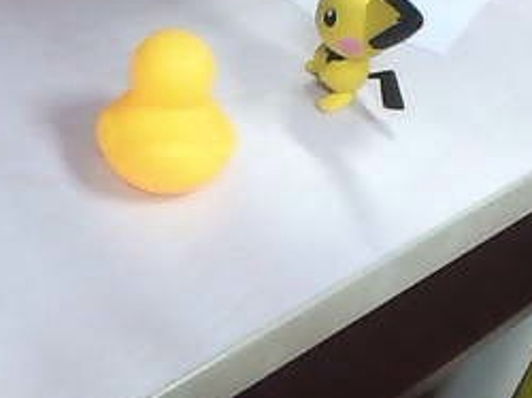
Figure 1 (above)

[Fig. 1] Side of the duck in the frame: left.
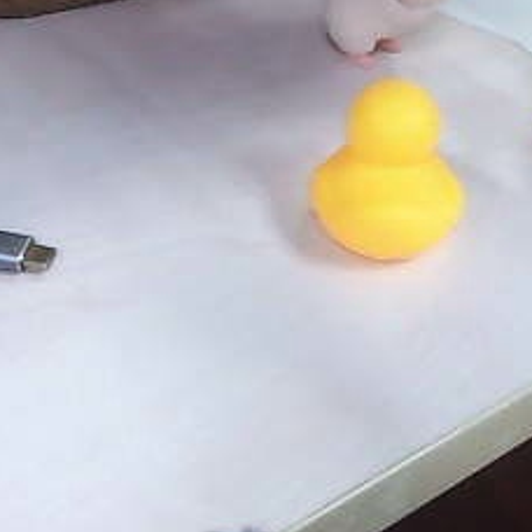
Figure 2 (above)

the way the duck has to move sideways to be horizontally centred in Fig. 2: left.
